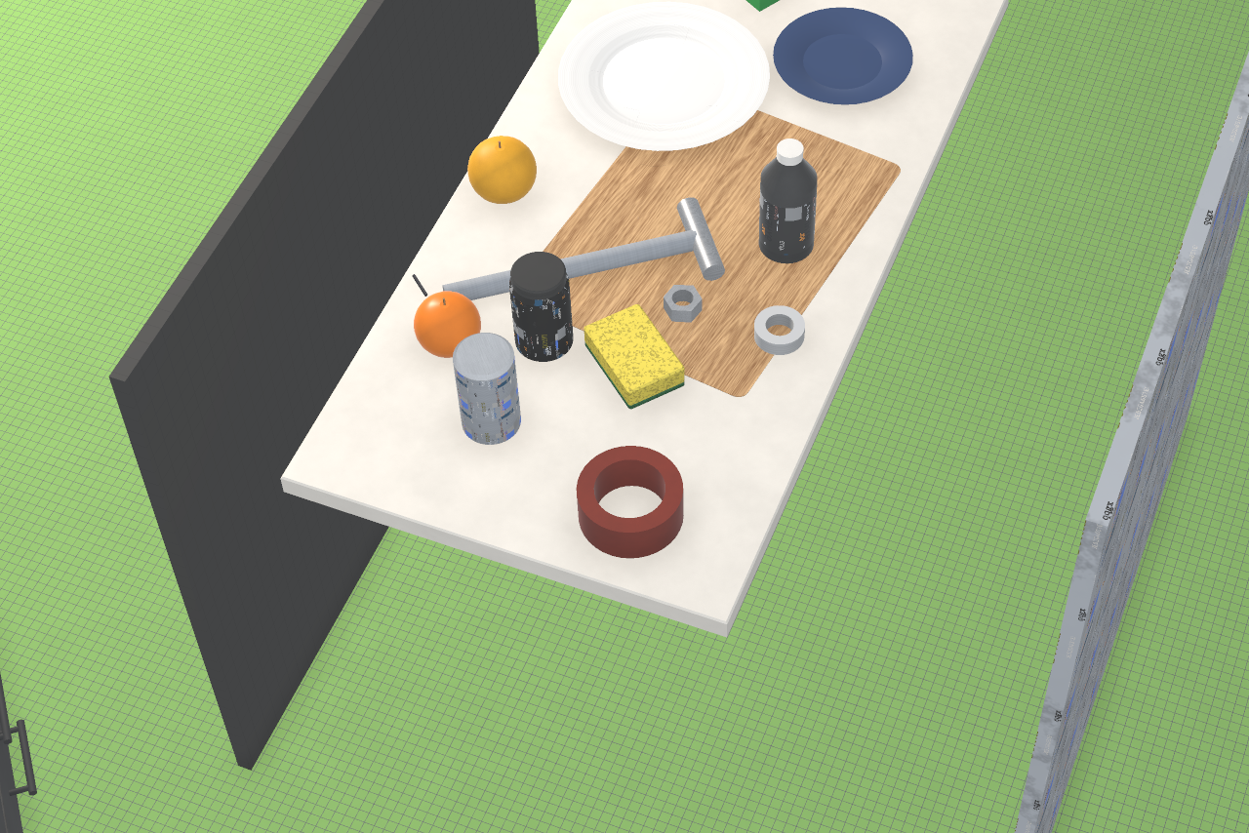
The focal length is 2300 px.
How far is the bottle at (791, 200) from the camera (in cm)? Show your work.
True size ≈ 6.3 cm
Edge pixels: (760, 200), (816, 201)
Apparent size = √((816 - 760)² + (201 - 200)²) = 56 px
Depth = focal length · true size / apparent size = 2300 · 6.3 / 56 = 258.8 cm
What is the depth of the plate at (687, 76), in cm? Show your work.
True size ≈ 26.2 cm
Edge pixels: (558, 76), (769, 76)
Apparent size = 769 - 558 = 211 px
Depth = focal length · true size / apparent size = 2300 · 26.2 / 211 = 285.6 cm
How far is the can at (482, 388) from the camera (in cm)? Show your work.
True size ≈ 6.4 cm
Edge pixels: (458, 392), (517, 384)
Apparent size = √((517 - 458)² + (392 - 384)²) = 60 px
Depth = focal length · true size / apparent size = 2300 · 6.4 / 60 = 245.3 cm
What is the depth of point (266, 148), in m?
2.674
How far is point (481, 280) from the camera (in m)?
2.647
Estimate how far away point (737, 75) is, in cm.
286.2
